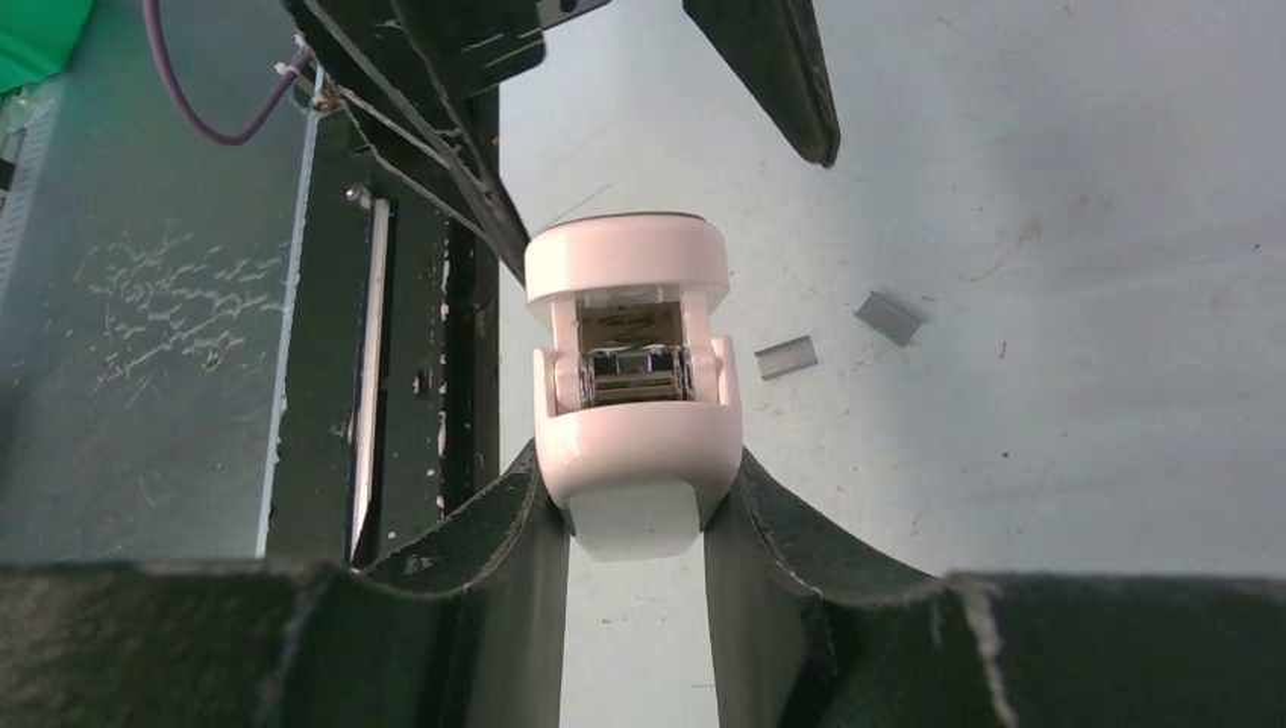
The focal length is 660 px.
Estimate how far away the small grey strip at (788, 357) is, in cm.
28.9
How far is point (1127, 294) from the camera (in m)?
0.261
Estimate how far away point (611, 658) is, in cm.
29.0
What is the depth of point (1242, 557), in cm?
22.4
